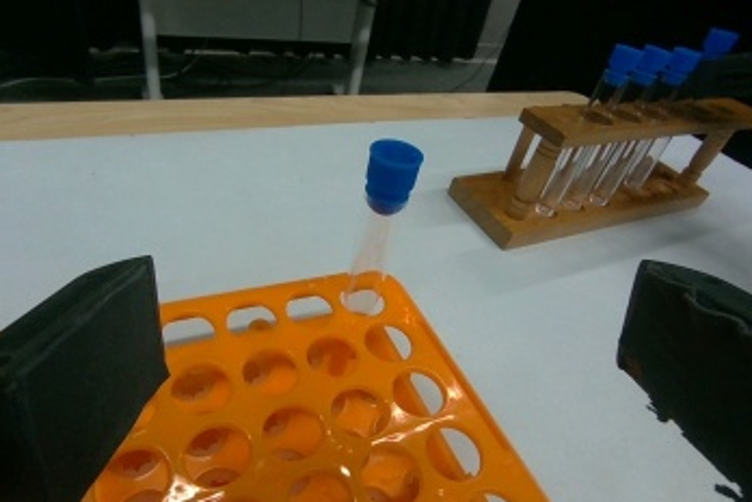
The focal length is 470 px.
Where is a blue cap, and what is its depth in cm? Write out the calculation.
Position in the image: (394, 161)
Endpoints: (388, 215), (397, 142)
Span in the image = √((397 - 388)² + (215 - 142)²) = 74 px
True span ≈ 2.3 cm
Depth = focal length × true span / span in the image = 470 × 2.3 / 74 = 14.6 cm
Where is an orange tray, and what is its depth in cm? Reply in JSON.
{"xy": [316, 414], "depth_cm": 14.8}
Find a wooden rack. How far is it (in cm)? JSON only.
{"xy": [495, 197], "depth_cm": 33.3}
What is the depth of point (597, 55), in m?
1.215
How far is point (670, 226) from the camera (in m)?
0.381
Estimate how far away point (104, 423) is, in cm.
6.9
